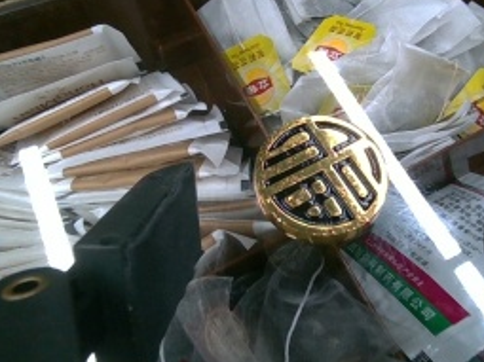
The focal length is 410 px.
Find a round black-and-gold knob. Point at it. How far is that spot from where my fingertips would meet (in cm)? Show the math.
Where the fingertips would meet: at (339, 179), depth ≈ 11.2 cm
Round black-and-gold knob: at (319, 167), depth ≈ 10.3 cm
Ahead = object depth - fingertip depth = 10.3 - 11.2 = -0.9 cm
Right of the fingertips ≈ -0.6 cm
Down from the fingertips ≈ -0.3 cm
Total distance = √(ahead² + right² + down²) = √((-0.9)² + (-0.6)² + (-0.3)²) = 1.1 cm
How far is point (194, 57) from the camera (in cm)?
19.8
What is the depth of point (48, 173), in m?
0.143
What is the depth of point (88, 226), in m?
0.123
